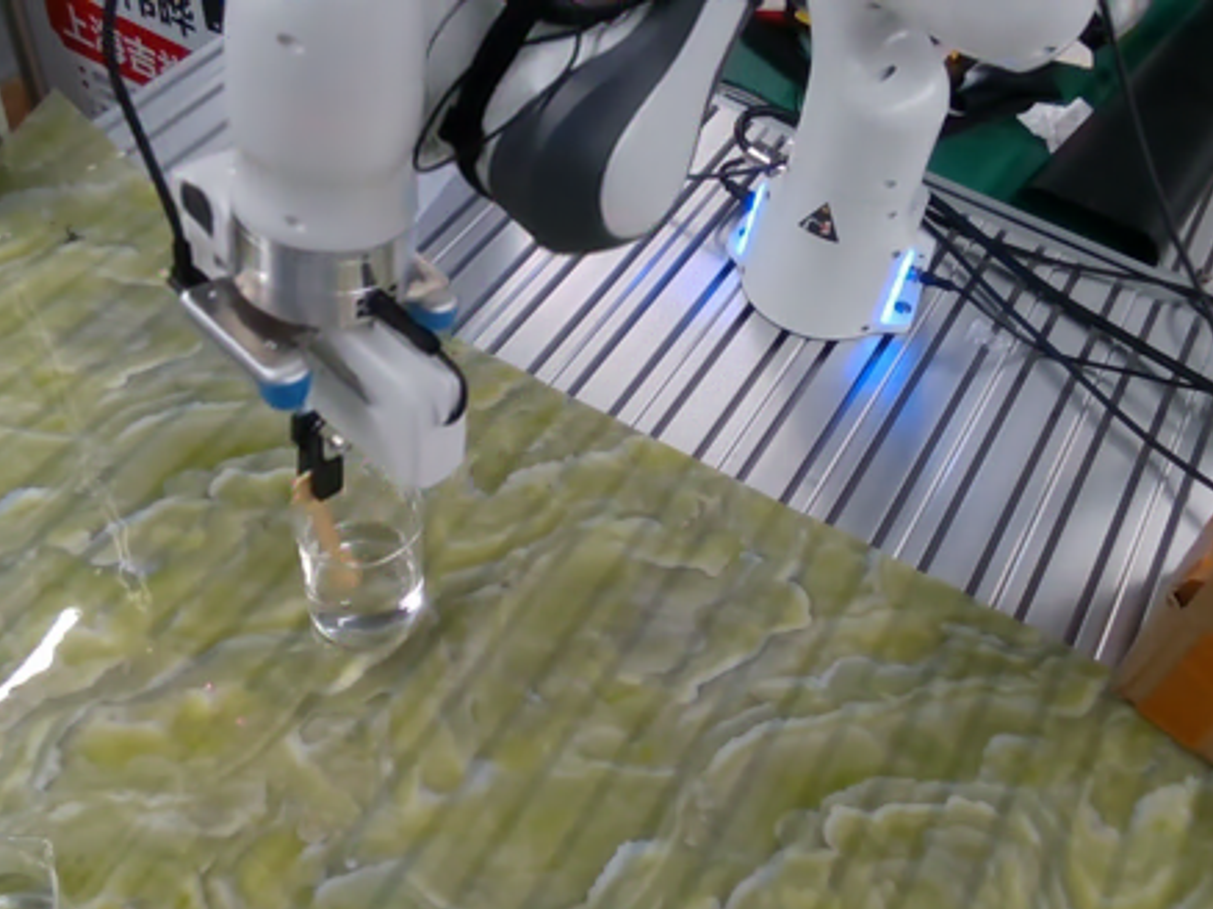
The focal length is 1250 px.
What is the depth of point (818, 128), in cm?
99.5
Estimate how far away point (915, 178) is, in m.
1.017
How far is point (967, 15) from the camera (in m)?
0.846
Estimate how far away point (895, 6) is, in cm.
89.6
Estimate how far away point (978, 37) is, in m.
0.855
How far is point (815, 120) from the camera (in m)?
0.995
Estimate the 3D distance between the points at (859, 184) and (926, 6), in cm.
16.5
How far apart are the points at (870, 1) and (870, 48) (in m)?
0.039
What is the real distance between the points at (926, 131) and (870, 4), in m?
0.110
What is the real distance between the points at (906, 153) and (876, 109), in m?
0.050
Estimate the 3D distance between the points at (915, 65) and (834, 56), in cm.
6.5
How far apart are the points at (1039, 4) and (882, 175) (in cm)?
20.0
